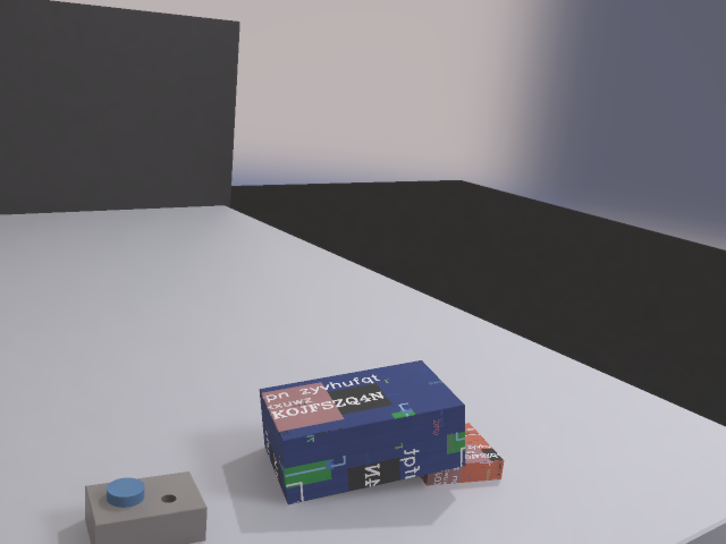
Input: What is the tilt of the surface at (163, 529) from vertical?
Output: Approx. 0°
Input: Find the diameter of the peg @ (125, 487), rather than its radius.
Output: Approx. 2.2 centimeters
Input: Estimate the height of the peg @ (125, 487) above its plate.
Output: Approx. 0.7 centimeters
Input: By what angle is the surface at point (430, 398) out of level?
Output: Approx. 9°
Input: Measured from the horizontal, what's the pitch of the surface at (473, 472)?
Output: Approx. 90°
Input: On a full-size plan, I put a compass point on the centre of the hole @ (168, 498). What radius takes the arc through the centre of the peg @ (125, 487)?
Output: Approx. 2.5 centimeters
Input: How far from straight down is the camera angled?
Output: Approx. 75°
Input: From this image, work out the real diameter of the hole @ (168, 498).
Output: Approx. 0.9 centimeters
